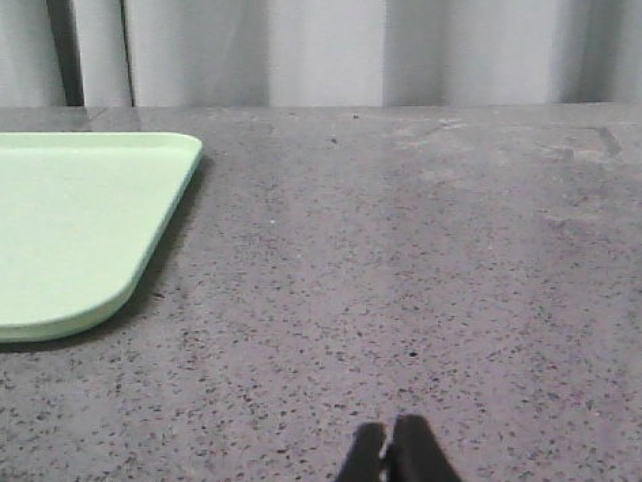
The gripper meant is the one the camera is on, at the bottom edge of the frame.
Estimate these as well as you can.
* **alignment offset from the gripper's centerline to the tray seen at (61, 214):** left 7 in, down 1 in
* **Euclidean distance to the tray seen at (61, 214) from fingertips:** 13 in
